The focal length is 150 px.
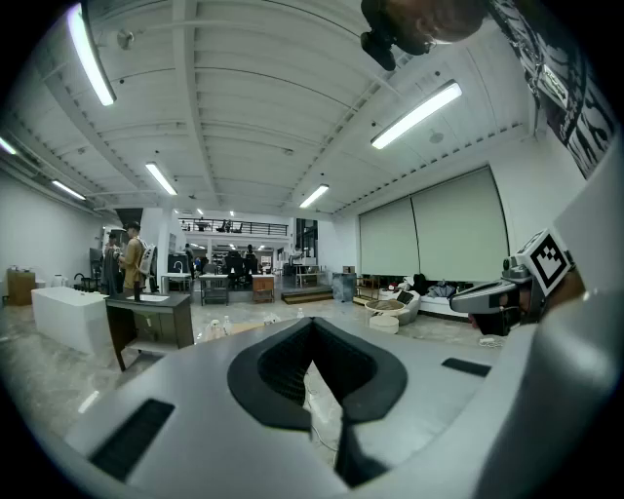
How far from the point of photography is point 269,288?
12.980ft

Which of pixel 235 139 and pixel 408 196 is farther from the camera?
pixel 408 196

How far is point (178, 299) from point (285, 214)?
393.3cm

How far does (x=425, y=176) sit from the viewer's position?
93.63 inches

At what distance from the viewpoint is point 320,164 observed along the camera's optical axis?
2343 millimetres

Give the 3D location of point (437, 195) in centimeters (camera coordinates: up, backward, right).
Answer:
(110.7, -243.4, 266.5)

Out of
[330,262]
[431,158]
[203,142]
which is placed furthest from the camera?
[330,262]

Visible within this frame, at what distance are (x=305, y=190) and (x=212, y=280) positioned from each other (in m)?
3.355

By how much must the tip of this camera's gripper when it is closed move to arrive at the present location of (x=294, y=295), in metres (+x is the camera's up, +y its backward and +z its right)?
(-1.411, -4.214, -0.489)

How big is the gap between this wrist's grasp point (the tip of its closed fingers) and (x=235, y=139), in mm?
2607

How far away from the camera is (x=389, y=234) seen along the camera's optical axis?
3543 mm

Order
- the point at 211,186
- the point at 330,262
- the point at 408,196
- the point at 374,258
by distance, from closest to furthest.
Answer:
the point at 211,186 → the point at 408,196 → the point at 374,258 → the point at 330,262

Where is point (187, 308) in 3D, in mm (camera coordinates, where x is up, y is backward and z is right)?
(-654, -1239, -1321)

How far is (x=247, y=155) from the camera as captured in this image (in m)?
2.150

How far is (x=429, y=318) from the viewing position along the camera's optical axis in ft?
7.173

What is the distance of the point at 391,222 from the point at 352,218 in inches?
51.59

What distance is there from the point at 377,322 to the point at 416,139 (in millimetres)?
2921

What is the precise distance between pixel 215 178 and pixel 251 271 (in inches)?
118.65

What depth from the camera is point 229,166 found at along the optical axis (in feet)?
7.790

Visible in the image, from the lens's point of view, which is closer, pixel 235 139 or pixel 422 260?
pixel 235 139

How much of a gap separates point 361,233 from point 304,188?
2.225 m

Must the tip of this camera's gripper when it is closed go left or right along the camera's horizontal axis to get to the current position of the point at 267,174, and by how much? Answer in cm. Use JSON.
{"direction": "left", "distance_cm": 90.3}

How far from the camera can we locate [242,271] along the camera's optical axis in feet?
15.075

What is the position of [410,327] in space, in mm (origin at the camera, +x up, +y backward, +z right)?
(-1331, -1976, 1658)

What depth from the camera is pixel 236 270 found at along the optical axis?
14.340ft

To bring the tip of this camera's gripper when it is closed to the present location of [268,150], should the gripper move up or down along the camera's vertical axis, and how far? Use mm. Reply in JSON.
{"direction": "up", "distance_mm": 1643}

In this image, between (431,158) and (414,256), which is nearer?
(431,158)
